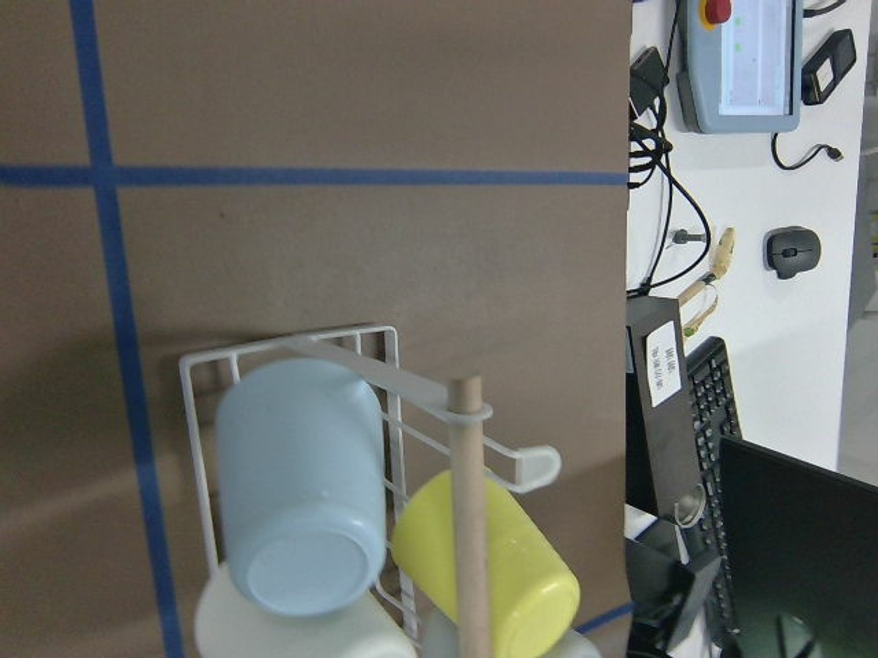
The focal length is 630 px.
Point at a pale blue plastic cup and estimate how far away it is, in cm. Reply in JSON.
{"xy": [299, 444], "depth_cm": 24.6}
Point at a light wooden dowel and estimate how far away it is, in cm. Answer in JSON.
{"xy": [464, 391], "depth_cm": 24.3}
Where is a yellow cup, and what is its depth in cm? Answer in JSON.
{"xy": [535, 588], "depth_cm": 30.0}
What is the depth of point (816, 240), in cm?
88.5
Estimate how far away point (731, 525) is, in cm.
64.3
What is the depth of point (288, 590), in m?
0.23
